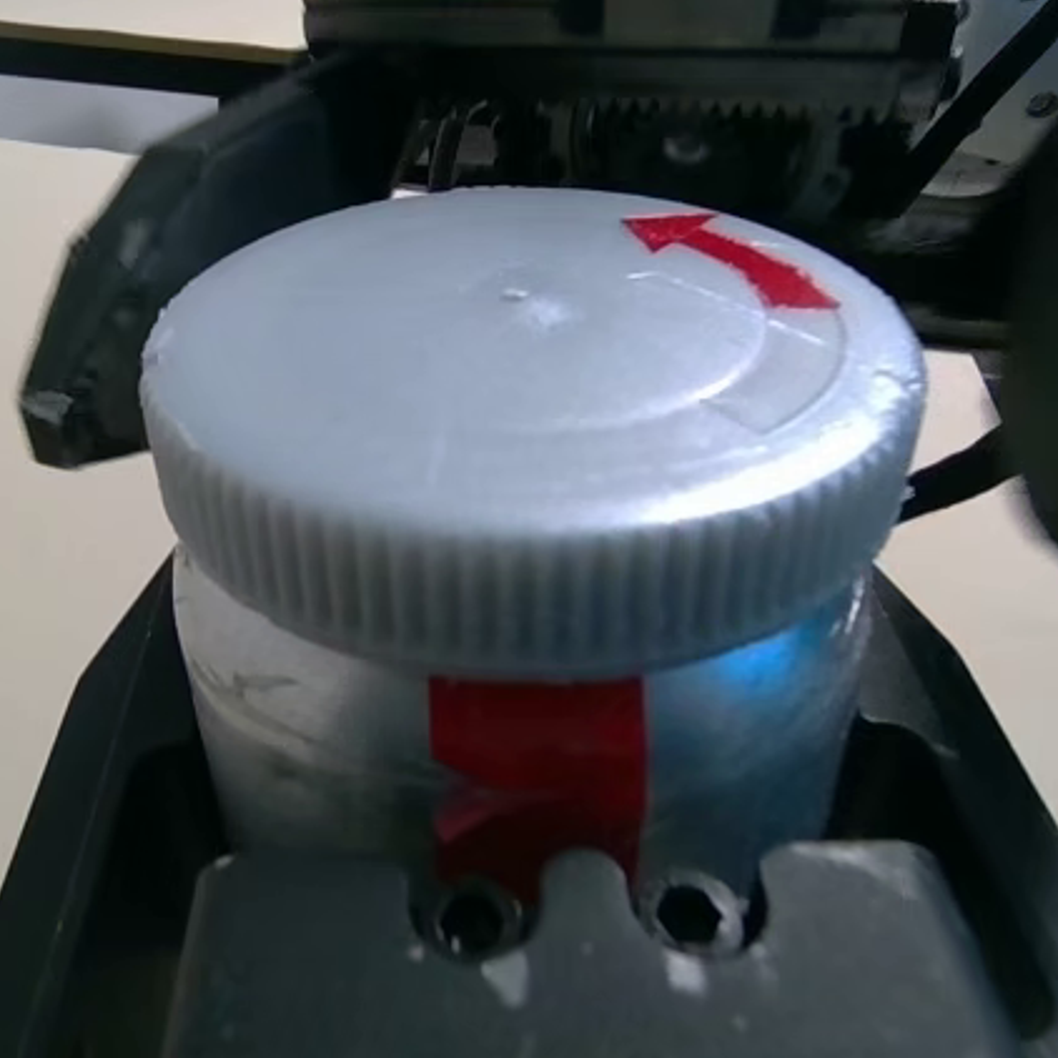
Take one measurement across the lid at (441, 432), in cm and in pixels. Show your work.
Actual size ≈ 5.6 cm
Opposite edges: (149, 432), (916, 432)
Size in the image = 916 - 149 = 767 px
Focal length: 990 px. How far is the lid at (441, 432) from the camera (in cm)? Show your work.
Distance from the camera = focal length · actual size / size in the image = 990 · 5.6 / 767 = 7.2 cm
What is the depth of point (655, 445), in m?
0.068
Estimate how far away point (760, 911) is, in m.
0.062
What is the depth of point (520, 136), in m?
0.156
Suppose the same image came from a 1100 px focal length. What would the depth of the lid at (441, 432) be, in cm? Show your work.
Distance from the camera = focal length · actual size / size in the image = 1100 · 5.6 / 767 = 8.0 cm
